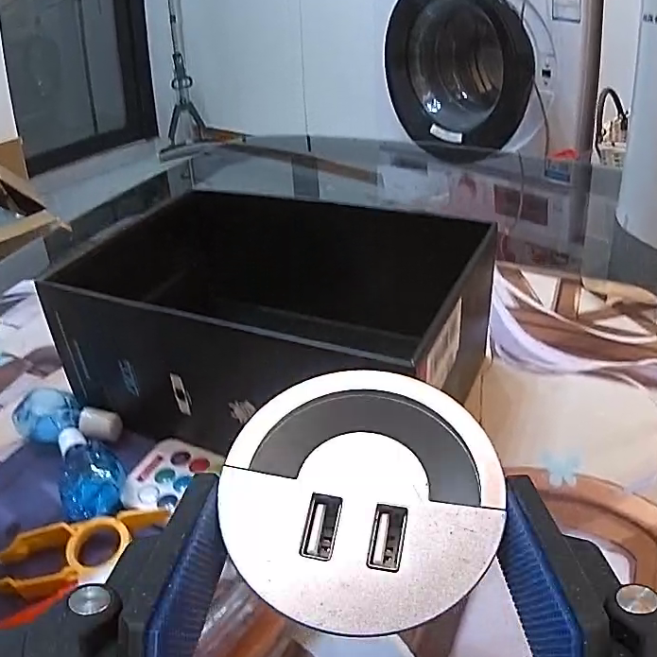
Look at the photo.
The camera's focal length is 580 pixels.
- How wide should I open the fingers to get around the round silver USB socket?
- 5.7 centimeters.
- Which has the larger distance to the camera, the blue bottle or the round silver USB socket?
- The blue bottle.
